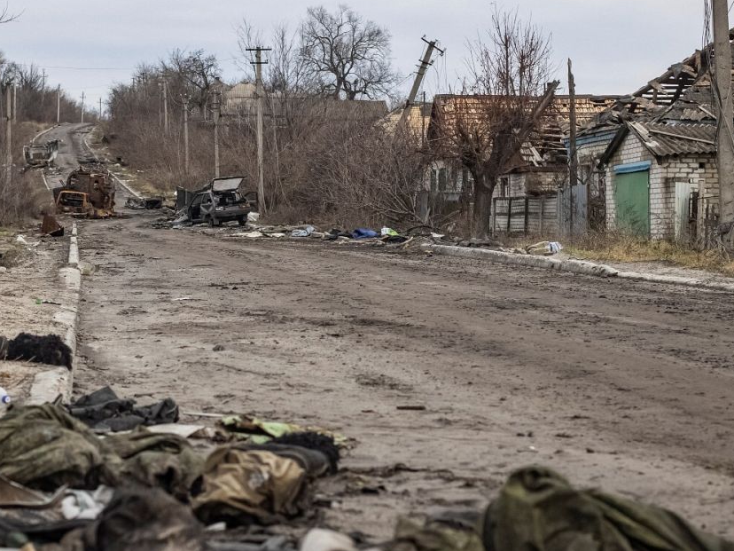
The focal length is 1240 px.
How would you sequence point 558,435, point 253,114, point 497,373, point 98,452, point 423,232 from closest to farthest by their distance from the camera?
1. point 98,452
2. point 558,435
3. point 497,373
4. point 423,232
5. point 253,114

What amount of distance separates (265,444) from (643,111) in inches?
1427

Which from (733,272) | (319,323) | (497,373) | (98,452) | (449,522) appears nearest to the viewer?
(449,522)

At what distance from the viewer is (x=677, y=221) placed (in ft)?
105

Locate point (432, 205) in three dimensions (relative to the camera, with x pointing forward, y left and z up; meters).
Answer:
(38.24, -1.97, 2.14)

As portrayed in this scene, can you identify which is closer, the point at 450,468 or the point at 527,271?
the point at 450,468

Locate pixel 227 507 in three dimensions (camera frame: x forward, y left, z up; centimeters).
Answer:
(520, 59, -98)

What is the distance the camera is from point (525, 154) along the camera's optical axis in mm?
43583

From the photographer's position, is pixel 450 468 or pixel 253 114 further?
pixel 253 114

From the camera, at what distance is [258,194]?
168 ft

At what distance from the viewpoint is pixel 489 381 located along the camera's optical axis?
9456 mm

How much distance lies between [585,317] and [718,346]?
2.68 meters

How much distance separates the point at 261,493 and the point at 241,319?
866 cm

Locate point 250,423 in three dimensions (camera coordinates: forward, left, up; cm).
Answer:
(713, 68, -86)

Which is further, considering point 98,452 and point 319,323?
point 319,323

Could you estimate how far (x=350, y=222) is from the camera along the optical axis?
3972 centimetres

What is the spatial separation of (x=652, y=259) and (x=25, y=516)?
19.9 metres

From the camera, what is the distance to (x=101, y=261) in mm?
25435

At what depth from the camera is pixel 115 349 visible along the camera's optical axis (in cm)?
1164

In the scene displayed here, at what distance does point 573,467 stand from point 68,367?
4.79 metres

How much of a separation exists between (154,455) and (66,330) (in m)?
6.85

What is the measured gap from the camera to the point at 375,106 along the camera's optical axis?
7385 cm

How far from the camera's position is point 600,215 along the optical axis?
34.9 metres
